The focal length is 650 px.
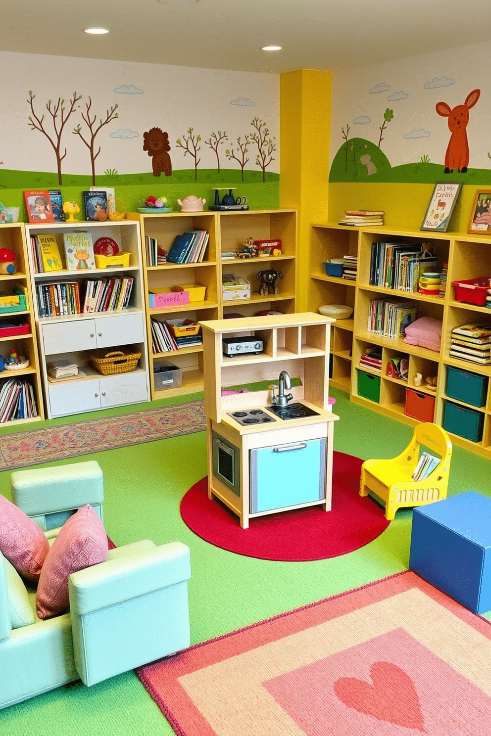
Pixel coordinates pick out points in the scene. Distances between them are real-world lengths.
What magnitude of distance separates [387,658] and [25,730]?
1376mm

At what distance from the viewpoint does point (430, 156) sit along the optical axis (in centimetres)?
497

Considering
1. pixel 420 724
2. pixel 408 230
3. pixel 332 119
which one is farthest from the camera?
pixel 332 119

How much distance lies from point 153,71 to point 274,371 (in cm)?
300

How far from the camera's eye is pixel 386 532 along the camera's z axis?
11.5 feet

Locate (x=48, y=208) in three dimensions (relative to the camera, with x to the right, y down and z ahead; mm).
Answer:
(-1512, -1223, 4965)

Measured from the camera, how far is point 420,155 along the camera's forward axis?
5.05 meters

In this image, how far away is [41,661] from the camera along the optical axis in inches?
91.1

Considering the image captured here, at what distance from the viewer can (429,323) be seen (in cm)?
495

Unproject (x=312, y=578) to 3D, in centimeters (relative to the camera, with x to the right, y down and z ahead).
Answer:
(32, 101, 310)

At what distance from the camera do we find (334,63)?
207 inches

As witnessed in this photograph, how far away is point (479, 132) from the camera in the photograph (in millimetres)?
4562

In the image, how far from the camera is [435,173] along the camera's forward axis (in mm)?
4945

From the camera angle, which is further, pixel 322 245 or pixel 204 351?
pixel 322 245

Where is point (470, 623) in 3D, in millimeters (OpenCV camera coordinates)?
(969, 1098, 2775)

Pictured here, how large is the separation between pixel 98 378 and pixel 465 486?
115 inches

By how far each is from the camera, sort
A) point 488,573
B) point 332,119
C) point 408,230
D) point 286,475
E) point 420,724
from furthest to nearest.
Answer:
point 332,119 → point 408,230 → point 286,475 → point 488,573 → point 420,724

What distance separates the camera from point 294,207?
5988 millimetres

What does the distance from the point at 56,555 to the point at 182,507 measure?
57.4 inches

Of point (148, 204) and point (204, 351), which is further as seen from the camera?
point (148, 204)

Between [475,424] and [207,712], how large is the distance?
2.88m

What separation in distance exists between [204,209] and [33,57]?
1782 mm

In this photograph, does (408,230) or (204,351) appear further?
(408,230)
